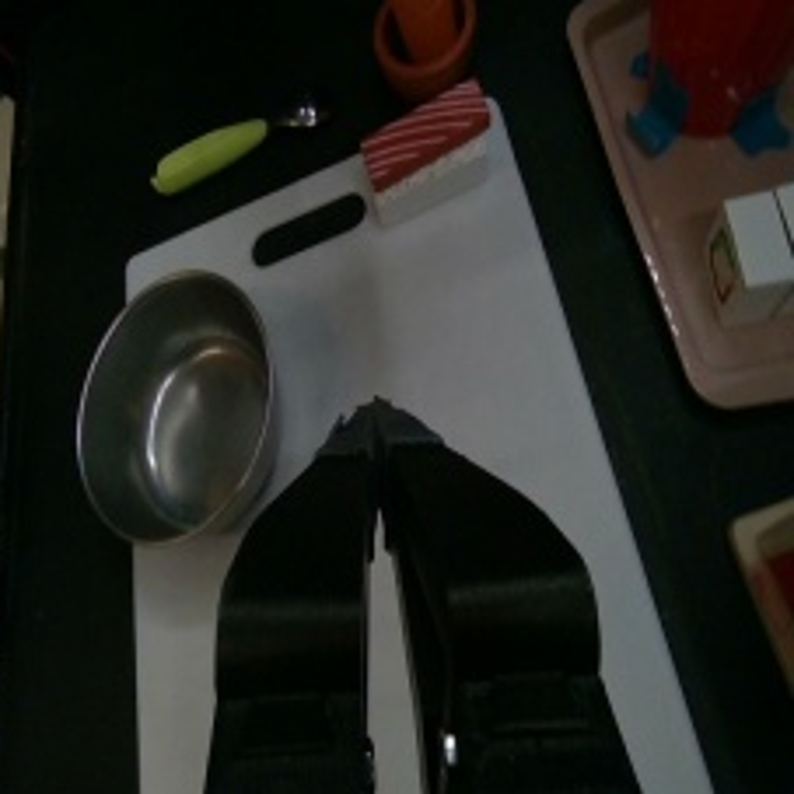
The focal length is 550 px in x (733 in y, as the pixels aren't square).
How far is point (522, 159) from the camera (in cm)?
34.2
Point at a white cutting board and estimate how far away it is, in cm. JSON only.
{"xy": [512, 376], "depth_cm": 30.2}
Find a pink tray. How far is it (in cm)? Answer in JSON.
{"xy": [676, 253], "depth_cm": 29.6}
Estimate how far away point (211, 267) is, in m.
0.377
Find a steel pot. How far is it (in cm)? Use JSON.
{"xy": [180, 410], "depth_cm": 34.5}
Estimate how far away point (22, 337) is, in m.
0.408
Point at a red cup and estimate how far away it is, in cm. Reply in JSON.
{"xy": [732, 5], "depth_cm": 24.1}
